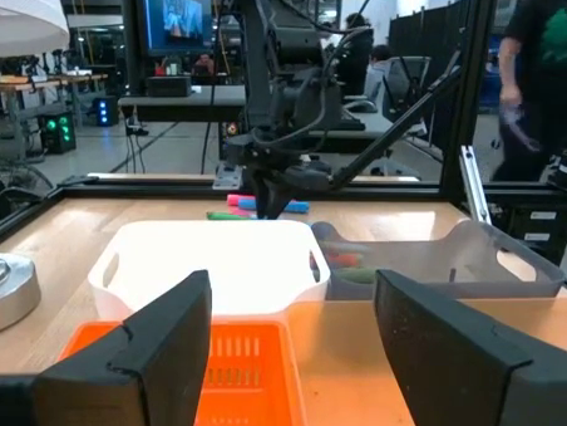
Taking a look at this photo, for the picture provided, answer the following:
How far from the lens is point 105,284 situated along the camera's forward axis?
1.127 ft

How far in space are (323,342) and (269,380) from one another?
5.3 centimetres

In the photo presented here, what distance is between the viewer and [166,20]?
3.640 feet

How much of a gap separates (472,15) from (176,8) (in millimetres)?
835

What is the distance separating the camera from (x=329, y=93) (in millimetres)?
507

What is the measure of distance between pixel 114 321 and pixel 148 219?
1.192 ft

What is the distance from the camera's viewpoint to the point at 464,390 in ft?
0.231

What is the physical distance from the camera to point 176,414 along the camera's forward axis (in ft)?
0.241

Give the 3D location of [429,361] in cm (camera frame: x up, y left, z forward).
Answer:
(-2.9, -2.8, 8.1)

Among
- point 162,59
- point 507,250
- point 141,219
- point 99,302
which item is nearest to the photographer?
point 99,302

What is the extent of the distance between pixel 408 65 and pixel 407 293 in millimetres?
3704

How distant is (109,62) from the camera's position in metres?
5.026

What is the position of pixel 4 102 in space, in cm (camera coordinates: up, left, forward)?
(122.5, 309.6, 424.0)

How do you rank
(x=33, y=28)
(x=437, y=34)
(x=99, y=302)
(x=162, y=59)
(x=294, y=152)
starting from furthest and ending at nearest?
(x=437, y=34), (x=162, y=59), (x=294, y=152), (x=33, y=28), (x=99, y=302)

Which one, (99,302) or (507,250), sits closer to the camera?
(99,302)

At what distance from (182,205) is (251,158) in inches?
8.59

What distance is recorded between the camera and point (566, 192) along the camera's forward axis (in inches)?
30.69

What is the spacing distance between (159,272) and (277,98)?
27.4 centimetres

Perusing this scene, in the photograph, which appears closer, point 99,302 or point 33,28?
point 99,302

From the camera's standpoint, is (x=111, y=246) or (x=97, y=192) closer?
(x=111, y=246)

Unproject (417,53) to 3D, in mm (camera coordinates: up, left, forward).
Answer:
(1454, -1209, 3800)

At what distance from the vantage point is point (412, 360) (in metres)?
0.088

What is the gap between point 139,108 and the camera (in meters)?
1.094
